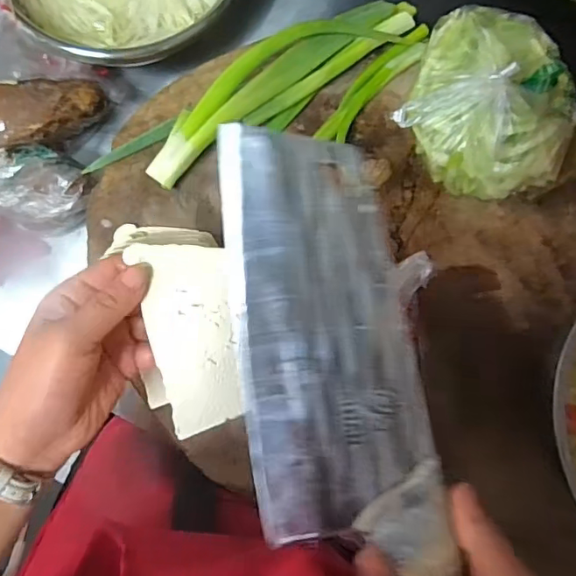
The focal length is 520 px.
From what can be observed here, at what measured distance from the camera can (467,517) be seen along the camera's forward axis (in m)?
0.256

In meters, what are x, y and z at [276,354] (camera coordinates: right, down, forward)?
(-0.007, 0.029, 0.244)

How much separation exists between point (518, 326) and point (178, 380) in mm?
337

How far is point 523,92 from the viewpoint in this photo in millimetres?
432

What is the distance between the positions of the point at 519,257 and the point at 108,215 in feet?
1.228

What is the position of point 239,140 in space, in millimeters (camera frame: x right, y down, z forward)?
(-23, -68, 233)

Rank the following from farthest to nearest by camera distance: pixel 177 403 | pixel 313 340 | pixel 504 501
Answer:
pixel 504 501, pixel 177 403, pixel 313 340

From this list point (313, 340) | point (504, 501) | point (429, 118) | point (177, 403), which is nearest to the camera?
point (313, 340)

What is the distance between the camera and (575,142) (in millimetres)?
470

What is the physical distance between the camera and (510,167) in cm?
45.0

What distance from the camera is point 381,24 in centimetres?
46.3

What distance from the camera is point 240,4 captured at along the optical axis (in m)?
0.607

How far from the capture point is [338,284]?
0.799 feet

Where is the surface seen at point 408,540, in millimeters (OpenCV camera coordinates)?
(50, 108, 252)

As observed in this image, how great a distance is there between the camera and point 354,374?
251mm

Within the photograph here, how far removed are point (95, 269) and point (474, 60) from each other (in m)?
0.355

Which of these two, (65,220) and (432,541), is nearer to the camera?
(432,541)

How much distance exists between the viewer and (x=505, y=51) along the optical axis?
0.432m

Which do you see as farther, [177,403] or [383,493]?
[177,403]

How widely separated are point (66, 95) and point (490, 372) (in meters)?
0.473

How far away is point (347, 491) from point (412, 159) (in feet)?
1.085

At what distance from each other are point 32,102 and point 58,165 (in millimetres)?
68

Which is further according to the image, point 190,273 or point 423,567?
point 190,273
